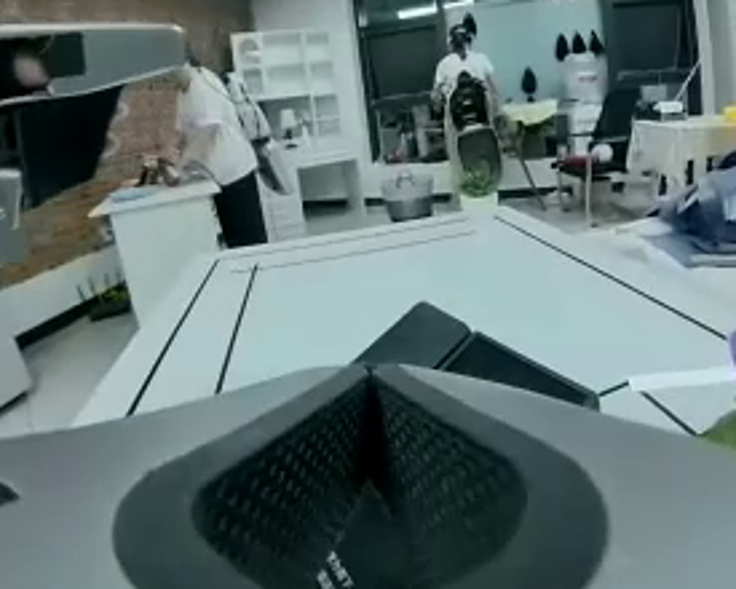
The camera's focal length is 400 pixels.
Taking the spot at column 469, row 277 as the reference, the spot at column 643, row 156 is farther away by 1.88 metres.
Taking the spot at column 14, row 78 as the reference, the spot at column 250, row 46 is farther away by 3.18 metres.
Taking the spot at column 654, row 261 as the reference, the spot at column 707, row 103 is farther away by 2.32 metres.
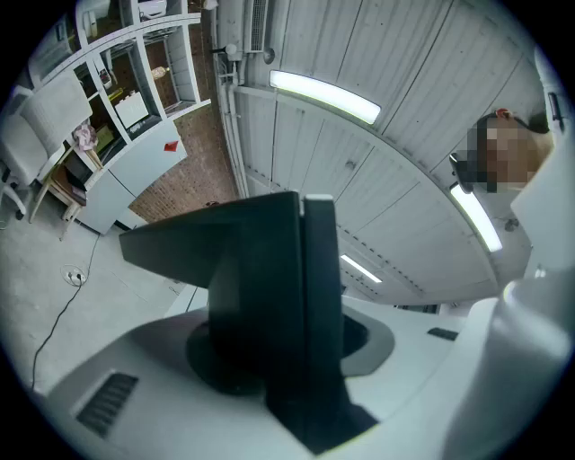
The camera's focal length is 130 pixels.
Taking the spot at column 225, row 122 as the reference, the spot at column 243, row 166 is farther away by 0.92 metres.
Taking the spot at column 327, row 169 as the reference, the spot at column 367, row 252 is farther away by 0.81 metres.
